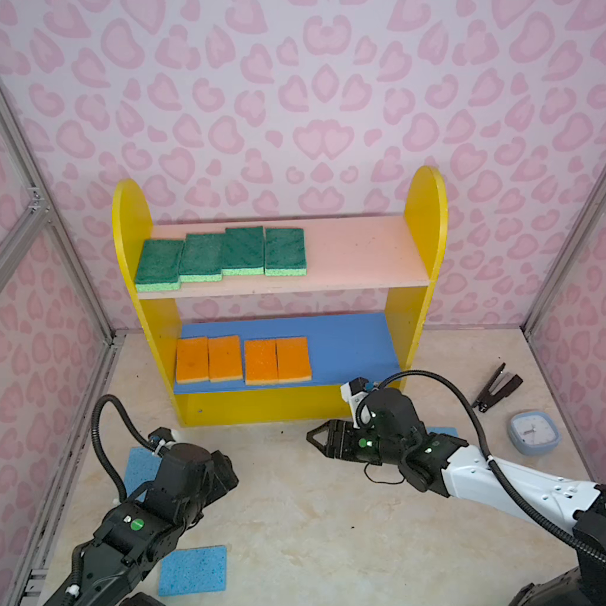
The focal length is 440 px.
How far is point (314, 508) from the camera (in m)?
0.910
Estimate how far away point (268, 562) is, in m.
0.845
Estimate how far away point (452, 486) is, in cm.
60.2
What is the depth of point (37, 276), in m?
0.960
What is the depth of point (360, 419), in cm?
73.6
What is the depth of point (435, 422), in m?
1.040
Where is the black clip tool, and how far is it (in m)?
(487, 398), 1.050 m
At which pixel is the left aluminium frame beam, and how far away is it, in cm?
(12, 248), 82.6 cm
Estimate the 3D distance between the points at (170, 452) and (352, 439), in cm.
30.6
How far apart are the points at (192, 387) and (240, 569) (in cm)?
37.2
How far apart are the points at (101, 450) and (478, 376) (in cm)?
91.5
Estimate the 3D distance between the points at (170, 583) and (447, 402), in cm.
73.0
